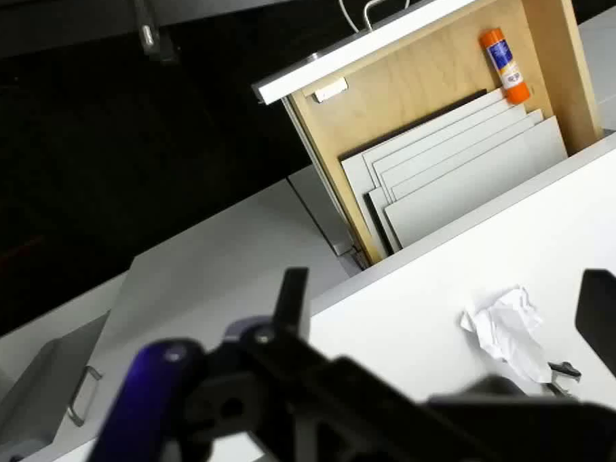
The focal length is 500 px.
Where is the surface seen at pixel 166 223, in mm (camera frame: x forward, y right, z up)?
(1316, -362, 19)

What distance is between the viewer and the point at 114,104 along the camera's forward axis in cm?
120.5

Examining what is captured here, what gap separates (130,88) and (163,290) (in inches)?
21.30

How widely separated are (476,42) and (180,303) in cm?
59.0

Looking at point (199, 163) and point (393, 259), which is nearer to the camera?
point (393, 259)

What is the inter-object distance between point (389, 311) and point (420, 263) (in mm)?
69

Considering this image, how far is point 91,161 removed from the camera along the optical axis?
123.9 cm

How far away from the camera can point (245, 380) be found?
0.369 feet

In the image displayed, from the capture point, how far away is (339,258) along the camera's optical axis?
0.689 m

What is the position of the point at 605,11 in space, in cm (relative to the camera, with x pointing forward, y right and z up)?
(121.2, 75.6, 56.0)

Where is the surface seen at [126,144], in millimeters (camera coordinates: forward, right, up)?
(1239, -435, 209)

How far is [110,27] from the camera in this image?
486 mm

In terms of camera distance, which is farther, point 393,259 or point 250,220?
point 250,220

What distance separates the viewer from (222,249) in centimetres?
97.2

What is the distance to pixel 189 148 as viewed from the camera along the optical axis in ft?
4.158

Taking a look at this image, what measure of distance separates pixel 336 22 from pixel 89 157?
0.683 meters

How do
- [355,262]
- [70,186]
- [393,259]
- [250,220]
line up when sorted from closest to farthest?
[393,259]
[355,262]
[250,220]
[70,186]

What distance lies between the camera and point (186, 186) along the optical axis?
1296 millimetres

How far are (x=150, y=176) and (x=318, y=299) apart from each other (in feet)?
2.715

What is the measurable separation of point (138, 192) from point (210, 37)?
41.6 centimetres

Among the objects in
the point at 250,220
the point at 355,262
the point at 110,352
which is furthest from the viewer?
the point at 250,220

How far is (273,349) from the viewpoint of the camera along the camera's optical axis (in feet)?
0.366

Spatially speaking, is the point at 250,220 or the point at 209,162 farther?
the point at 209,162
